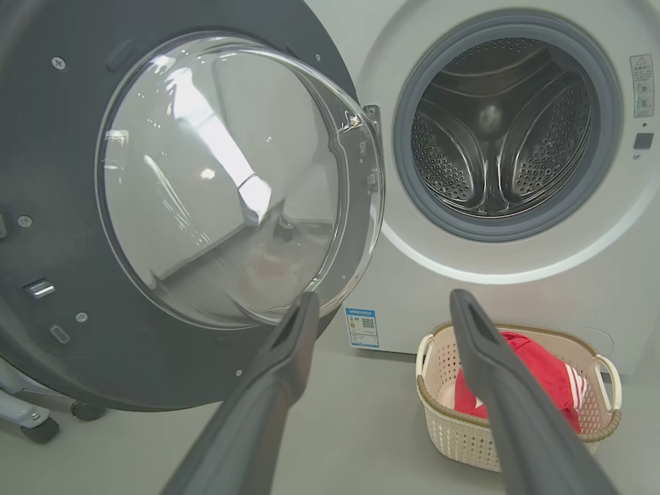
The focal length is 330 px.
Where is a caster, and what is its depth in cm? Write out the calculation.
Position in the image: (41, 430)
Opposite edges: (27, 437), (58, 426)
Apparent size = √((58 − 27)² + (437 − 426)²) = 33 px
Physical size ≈ 4.8 cm
Distance = focal length × physical size / apparent size = 330 × 4.8 / 33 = 48.0 cm
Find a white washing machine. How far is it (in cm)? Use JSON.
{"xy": [544, 282], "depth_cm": 58.5}
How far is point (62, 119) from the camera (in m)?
0.200
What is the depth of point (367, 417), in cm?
59.7
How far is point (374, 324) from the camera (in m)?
0.715
